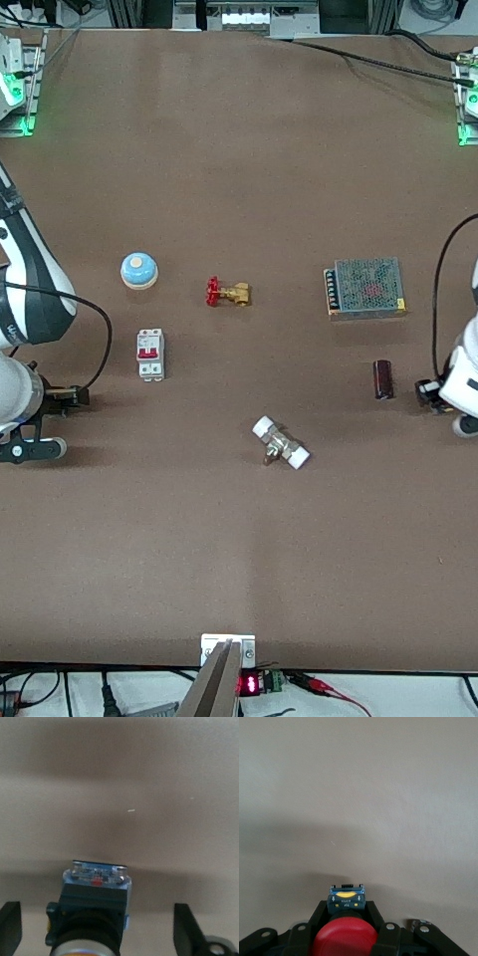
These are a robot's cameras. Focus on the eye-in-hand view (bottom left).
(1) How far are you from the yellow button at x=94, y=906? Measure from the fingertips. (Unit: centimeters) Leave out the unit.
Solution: 3.6
